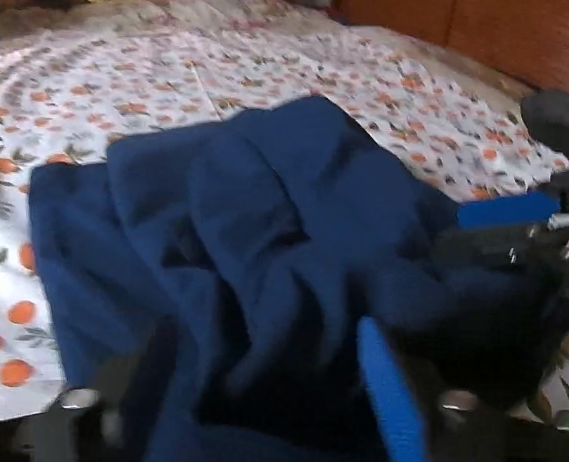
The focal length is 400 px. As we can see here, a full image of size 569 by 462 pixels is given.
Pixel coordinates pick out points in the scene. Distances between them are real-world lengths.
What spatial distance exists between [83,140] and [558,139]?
0.685 m

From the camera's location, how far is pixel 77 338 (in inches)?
6.05

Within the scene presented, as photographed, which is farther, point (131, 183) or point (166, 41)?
point (166, 41)

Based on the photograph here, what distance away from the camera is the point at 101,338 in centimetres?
16.0

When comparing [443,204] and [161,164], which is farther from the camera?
[161,164]

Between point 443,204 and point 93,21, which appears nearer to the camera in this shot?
point 443,204

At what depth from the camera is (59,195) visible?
28.4 cm

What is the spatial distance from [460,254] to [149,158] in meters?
0.233

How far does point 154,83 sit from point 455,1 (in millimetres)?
1036

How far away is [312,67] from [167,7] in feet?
2.987

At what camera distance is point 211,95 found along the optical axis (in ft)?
1.858

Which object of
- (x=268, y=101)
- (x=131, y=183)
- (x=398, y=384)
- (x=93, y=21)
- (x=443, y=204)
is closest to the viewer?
(x=398, y=384)

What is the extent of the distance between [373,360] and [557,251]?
85mm

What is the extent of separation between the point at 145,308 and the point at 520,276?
17.7 centimetres

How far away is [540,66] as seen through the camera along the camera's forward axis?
84.9 centimetres

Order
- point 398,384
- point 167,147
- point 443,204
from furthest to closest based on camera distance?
point 167,147, point 443,204, point 398,384

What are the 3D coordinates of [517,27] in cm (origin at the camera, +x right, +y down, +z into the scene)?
(66.6, -56.8, 87.6)

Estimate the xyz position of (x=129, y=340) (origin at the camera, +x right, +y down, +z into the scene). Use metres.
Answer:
(-0.067, 0.048, 0.159)

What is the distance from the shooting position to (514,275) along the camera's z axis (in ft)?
0.506

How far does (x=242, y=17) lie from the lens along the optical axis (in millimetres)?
1371

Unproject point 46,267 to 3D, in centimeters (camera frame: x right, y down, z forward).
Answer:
(-14.0, 2.3, 20.4)

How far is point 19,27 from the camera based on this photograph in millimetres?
1077

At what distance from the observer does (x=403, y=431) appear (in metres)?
0.073
